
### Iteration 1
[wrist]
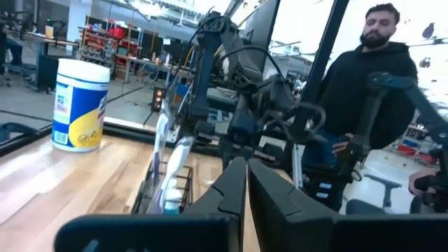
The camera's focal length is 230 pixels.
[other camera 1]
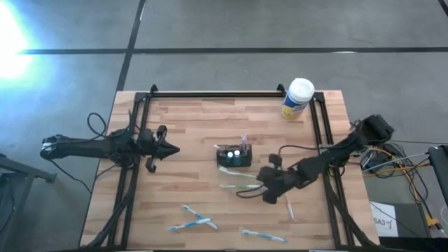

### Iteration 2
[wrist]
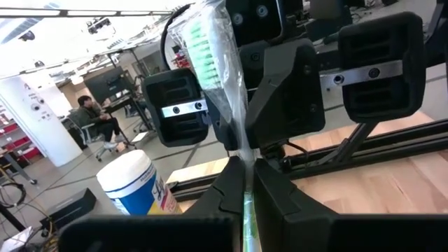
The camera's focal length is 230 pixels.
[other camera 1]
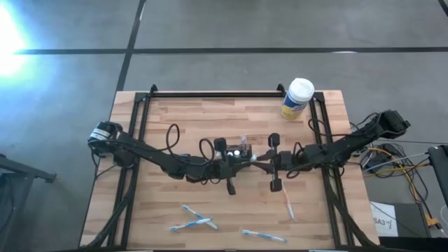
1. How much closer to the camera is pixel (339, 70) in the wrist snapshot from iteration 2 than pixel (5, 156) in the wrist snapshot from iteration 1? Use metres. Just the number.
0.285
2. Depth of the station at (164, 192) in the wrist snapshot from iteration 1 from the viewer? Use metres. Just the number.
0.256
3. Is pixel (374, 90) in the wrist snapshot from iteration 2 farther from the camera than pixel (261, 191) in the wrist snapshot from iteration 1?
Yes
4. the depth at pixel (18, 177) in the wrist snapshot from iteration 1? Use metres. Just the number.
0.396
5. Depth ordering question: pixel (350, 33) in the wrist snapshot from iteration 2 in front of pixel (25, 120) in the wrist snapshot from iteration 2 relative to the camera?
Yes
